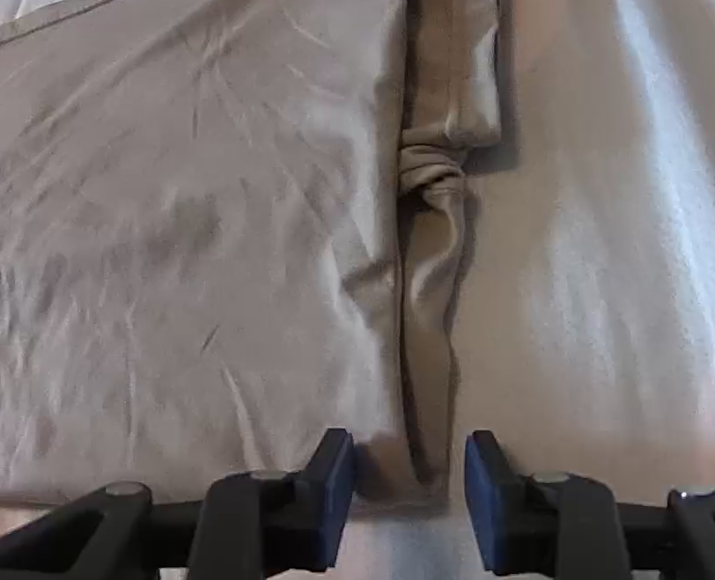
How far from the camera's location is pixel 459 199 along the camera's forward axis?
187 millimetres

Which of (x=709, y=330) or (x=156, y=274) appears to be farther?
(x=156, y=274)

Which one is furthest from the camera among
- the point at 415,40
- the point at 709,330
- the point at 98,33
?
the point at 98,33

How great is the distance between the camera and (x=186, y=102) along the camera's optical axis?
248 millimetres

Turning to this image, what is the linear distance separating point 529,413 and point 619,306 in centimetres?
3.6

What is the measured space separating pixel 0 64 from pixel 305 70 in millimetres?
227

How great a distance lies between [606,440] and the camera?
0.151 m

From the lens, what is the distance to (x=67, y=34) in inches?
12.27

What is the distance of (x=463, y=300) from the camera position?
17.9cm

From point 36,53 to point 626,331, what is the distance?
1.075 ft

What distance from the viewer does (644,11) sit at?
0.189 meters

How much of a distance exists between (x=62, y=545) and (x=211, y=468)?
109 millimetres

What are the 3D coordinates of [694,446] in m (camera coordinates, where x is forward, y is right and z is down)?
(0.141, 0.081, 0.038)

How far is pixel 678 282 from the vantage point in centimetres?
15.7

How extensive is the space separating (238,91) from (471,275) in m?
0.119

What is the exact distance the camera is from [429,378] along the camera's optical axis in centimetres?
17.2

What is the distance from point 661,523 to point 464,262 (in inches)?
4.31

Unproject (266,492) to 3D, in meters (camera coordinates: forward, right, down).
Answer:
(0.093, -0.014, 0.030)

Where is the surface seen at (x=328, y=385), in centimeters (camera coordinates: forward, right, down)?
(18.0, -0.8, 2.6)

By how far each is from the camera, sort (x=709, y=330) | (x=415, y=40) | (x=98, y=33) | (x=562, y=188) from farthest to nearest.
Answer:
(x=98, y=33), (x=415, y=40), (x=562, y=188), (x=709, y=330)

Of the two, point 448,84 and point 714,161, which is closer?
point 714,161

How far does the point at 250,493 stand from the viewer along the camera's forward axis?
9.1 cm
